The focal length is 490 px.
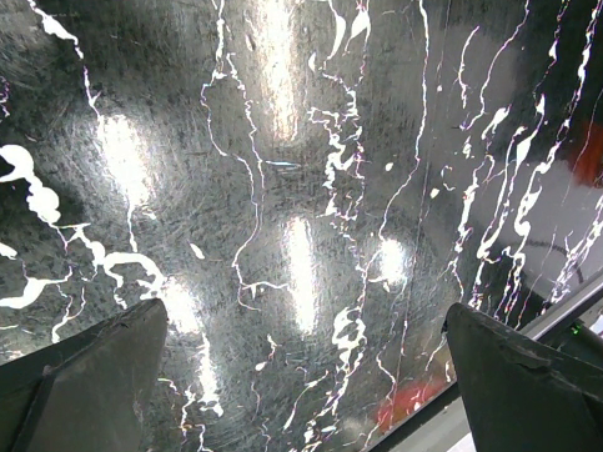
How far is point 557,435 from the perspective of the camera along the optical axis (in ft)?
0.265

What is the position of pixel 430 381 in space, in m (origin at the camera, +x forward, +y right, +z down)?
(0.430, 0.116, 0.140)

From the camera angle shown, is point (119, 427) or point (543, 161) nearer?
point (119, 427)

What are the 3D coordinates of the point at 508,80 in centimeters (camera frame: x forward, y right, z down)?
(26.0, 11.1, -7.8)

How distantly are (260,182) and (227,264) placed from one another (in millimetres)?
39

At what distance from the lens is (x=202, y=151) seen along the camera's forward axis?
0.174 metres

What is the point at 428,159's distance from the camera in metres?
0.255

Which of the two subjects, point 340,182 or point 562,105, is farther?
point 562,105

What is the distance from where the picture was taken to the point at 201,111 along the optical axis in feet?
0.546

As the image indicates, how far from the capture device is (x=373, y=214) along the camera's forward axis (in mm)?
252

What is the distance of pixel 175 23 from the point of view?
147mm

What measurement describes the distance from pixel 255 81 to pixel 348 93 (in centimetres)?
4.5

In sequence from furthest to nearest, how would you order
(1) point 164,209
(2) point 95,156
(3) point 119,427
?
(1) point 164,209 > (2) point 95,156 > (3) point 119,427

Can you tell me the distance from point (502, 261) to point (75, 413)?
1.168 feet

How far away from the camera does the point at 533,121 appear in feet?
0.974

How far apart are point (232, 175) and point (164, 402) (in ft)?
0.394

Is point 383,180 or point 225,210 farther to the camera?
point 383,180

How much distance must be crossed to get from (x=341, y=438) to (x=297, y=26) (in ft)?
1.046

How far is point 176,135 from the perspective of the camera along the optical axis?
0.542 feet

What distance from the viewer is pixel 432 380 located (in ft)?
1.417

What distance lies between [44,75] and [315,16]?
90mm

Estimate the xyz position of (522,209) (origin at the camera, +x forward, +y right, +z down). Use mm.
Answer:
(353, 162, -12)

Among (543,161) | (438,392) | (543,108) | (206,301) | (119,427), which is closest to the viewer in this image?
(119,427)
